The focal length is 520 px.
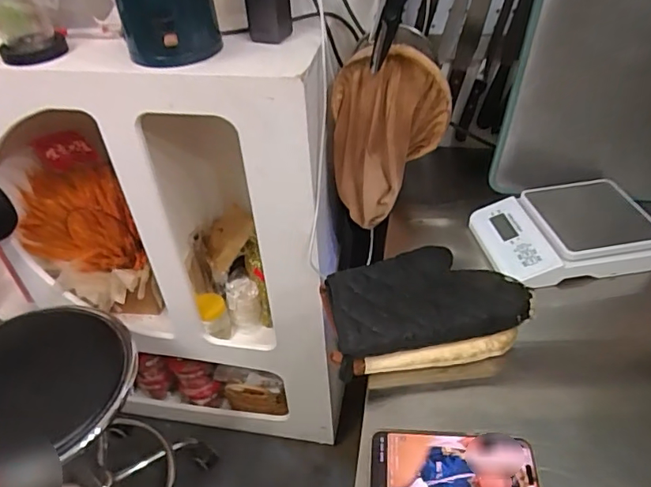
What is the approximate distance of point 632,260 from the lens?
701 millimetres

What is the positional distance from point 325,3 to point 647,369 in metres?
0.97

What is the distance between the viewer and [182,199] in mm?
1180

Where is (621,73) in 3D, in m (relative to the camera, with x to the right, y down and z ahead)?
(0.401, -0.230, 0.709)

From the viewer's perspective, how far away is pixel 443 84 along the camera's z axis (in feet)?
2.54

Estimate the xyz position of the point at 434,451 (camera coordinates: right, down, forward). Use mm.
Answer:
(109, 208, 517)

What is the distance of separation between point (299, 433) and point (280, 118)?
919 millimetres

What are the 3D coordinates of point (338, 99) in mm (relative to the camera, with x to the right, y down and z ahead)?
(21, -231, 838)

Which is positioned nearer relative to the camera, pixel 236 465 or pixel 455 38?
pixel 455 38

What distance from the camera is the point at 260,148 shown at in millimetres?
794

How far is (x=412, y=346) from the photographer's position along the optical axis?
588 millimetres

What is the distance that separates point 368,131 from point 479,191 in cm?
31.9

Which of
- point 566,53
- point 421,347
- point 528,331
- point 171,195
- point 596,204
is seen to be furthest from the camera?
point 171,195

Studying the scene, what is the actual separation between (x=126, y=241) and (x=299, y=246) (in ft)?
1.48

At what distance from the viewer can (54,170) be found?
3.655ft

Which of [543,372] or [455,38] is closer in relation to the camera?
[455,38]

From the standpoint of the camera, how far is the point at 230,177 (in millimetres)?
1114

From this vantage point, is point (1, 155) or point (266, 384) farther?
point (266, 384)

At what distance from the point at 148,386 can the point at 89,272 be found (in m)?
0.47

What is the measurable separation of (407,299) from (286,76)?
343mm

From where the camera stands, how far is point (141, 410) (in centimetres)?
143.9

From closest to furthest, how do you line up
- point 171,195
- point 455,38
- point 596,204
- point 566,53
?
point 566,53
point 596,204
point 455,38
point 171,195

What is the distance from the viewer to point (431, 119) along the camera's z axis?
81.1cm
